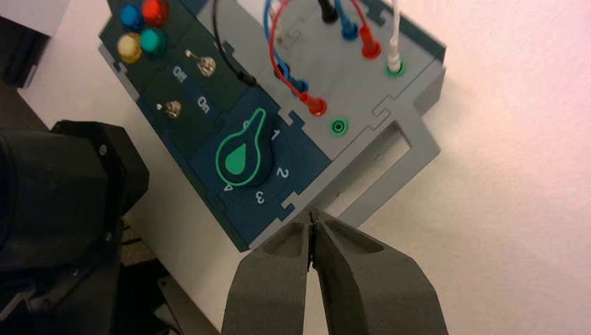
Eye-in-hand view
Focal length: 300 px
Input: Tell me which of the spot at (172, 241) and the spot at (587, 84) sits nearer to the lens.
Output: The spot at (587, 84)
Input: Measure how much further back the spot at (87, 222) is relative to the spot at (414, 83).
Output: 5.6 centimetres
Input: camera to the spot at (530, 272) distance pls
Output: 25.0 centimetres
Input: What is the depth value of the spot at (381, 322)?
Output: 6.9 centimetres
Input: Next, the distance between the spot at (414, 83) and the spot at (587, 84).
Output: 16.3 centimetres
